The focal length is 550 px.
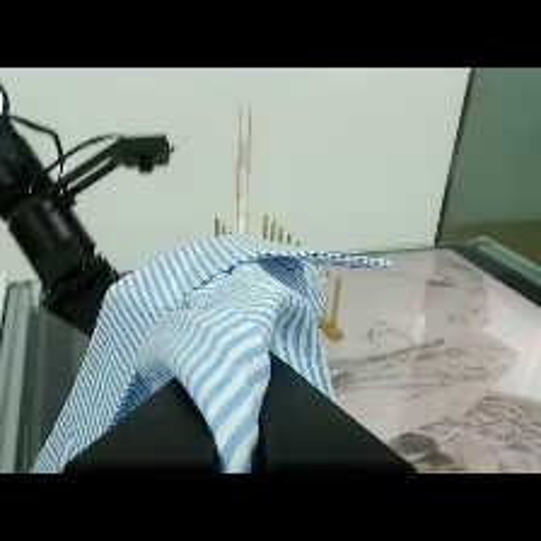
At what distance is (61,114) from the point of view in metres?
1.081

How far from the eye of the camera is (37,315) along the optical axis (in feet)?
3.363

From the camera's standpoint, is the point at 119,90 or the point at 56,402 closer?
the point at 56,402

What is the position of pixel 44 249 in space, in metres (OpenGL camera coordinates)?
(-0.196, 0.052, -0.571)

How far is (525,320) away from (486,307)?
7.2cm

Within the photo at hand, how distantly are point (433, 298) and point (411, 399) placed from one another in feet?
1.276

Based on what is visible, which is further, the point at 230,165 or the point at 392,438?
the point at 230,165

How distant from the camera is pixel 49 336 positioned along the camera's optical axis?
95.1 centimetres

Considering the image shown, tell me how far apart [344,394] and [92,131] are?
2.363 feet

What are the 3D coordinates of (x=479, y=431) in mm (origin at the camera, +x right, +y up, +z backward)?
(330, -177, -748)

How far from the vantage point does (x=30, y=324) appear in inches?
38.97

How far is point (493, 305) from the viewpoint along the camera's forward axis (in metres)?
1.113

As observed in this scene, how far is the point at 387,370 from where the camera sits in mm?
876

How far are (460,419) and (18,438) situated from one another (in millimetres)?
591

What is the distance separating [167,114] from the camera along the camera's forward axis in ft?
3.785

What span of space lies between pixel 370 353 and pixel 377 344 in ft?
0.129

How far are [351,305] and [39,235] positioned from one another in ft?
2.224

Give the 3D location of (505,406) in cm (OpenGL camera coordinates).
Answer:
(39.1, -15.4, -79.9)

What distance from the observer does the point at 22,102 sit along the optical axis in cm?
104.8

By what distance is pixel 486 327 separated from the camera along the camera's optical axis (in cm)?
102.6

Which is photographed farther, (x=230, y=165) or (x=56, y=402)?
(x=230, y=165)
